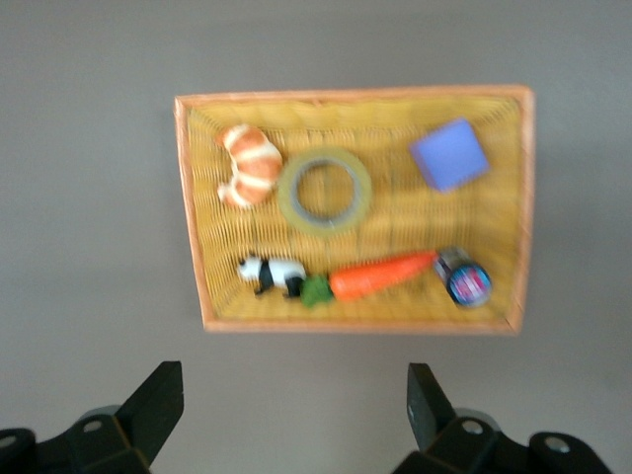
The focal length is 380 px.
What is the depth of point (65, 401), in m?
0.60
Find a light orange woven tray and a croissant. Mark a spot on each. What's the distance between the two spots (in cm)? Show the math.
Light orange woven tray: at (484, 217), depth ≈ 48.3 cm
Croissant: at (258, 162), depth ≈ 45.1 cm
Difference in the image plane ≈ 28.8 cm
Depth difference = 48.3 - 45.1 = 3.2 cm
Straight-line distance = √(difference in the image plane² + depth difference²) = √(28.8² + 3.2²) = 29.0 cm
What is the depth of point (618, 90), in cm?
45.9
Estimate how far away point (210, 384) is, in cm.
58.0
